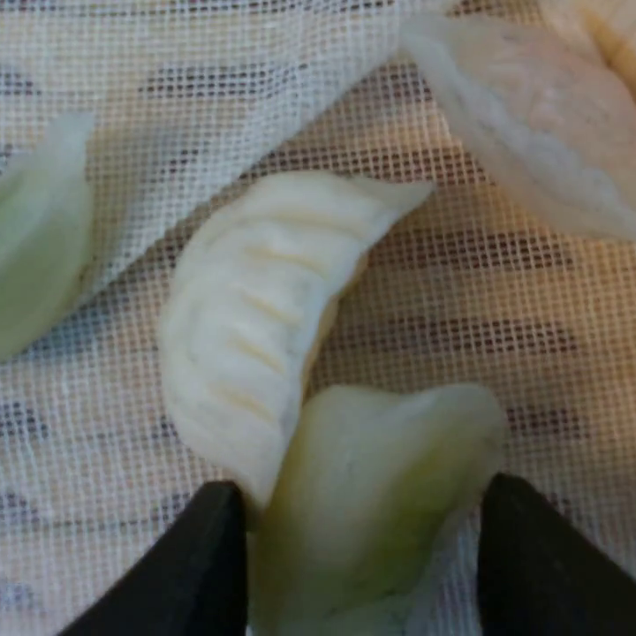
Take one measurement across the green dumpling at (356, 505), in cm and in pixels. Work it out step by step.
Actual size ≈ 2.4 cm
Opposite edges: (280, 471), (444, 546)
Size in the image = √((444 - 280)² + (546 - 471)²) = 180 px
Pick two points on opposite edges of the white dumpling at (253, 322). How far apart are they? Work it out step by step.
Actual size ≈ 4.3 cm
Opposite edges: (188, 446), (332, 173)
Size in the image = √((332 - 188)² + (446 - 173)²) = 309 px
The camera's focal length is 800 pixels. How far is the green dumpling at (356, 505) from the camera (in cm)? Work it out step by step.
Depth = focal length · actual size / size in the image = 800 · 2.4 / 180 = 10.7 cm
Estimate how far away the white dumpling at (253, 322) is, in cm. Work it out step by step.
Depth = focal length · actual size / size in the image = 800 · 4.3 / 309 = 11.1 cm
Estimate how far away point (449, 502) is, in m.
0.105
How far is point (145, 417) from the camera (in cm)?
12.6
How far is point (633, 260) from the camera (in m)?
0.132
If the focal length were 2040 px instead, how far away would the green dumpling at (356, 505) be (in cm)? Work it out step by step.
Depth = focal length · actual size / size in the image = 2040 · 2.4 / 180 = 27.2 cm
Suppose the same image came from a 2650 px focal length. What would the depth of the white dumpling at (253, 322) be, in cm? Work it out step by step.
Depth = focal length · actual size / size in the image = 2650 · 4.3 / 309 = 36.9 cm
